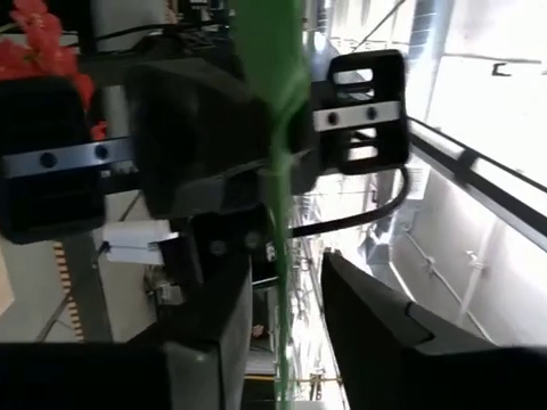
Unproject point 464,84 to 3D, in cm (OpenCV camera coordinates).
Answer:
(167.5, -105.8, 334.6)

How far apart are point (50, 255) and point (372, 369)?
2.950 m

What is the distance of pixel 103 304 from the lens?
11.101 feet

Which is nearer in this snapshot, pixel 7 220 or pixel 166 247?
pixel 7 220

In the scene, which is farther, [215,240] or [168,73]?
[215,240]

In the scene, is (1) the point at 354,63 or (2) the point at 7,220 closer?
(2) the point at 7,220

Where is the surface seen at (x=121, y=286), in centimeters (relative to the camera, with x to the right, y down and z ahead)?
(-164.5, 88.1, 389.2)

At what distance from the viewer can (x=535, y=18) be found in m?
2.738

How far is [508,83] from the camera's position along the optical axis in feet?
9.391

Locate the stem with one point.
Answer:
(277, 195)

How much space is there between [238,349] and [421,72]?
161.58 inches

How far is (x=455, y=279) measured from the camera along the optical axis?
3.549 metres

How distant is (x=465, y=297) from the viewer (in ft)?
11.094

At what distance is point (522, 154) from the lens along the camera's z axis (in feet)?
8.635

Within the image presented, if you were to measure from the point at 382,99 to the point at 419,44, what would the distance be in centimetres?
400.5

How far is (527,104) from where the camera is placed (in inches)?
105.25

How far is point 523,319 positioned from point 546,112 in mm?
1468

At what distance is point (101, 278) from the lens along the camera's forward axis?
11.053 ft
